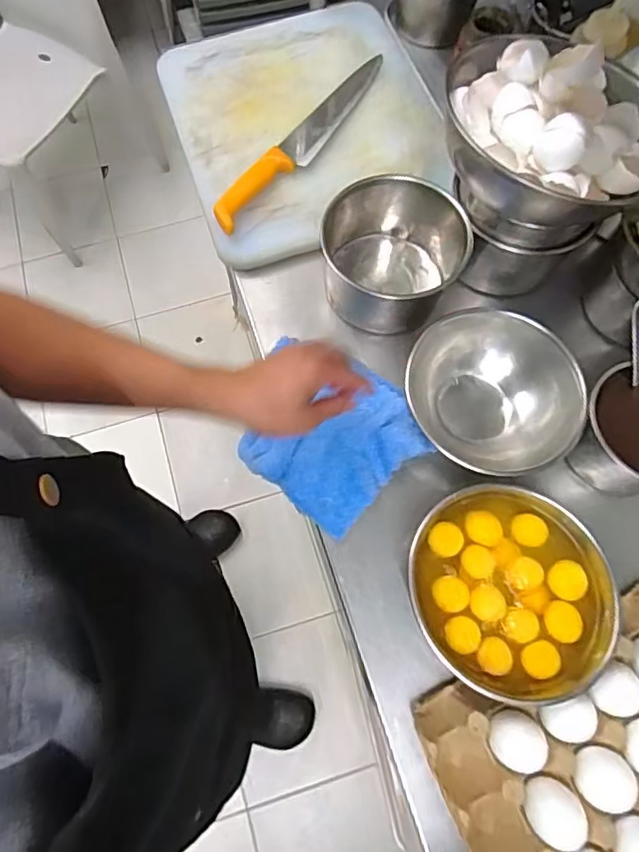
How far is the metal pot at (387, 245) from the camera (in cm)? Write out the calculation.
Edge pixels: (396, 174), (396, 335)
Real span across the line of sight ≈ 18.4 cm
Span in pixels = 335 - 174 = 161 px
Focal length ≈ 560 px
Depth = focal length * real span / span in pixels = 560 * 18.4 / 161 = 64.0 cm
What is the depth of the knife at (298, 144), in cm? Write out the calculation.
Edge pixels: (216, 220), (379, 70)
Real span across the line of sight ≈ 29.0 cm
Span in pixels = sqrt((379 - 216)^2 + (220 - 70)^2) = 222 px
Depth = focal length * real span / span in pixels = 560 * 29.0 / 222 = 73.2 cm
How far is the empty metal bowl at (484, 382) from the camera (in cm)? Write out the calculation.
Edge pixels: (404, 393), (588, 393)
Real span across the line of sight ≈ 19.0 cm
Span in pixels = 588 - 404 = 184 px
Depth = focal length * real span / span in pixels = 560 * 19.0 / 184 = 57.8 cm
